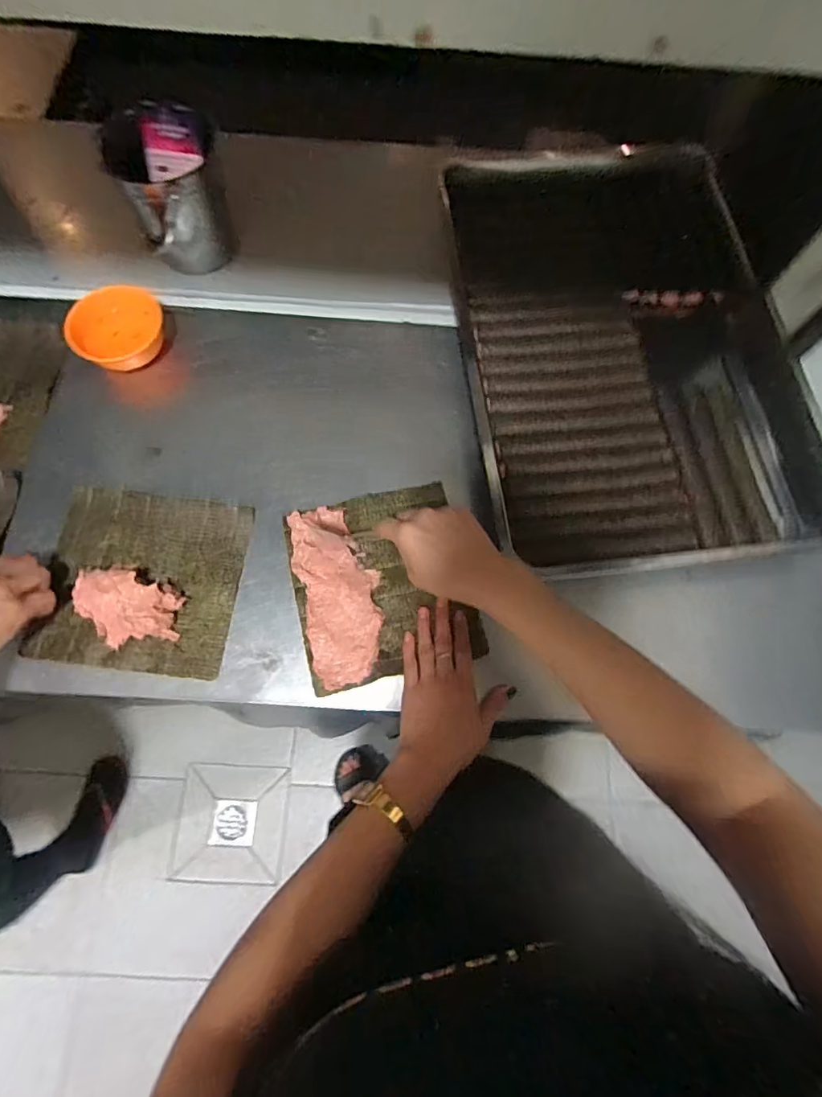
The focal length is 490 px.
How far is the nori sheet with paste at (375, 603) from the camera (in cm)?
52.9
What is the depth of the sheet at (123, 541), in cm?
51.3
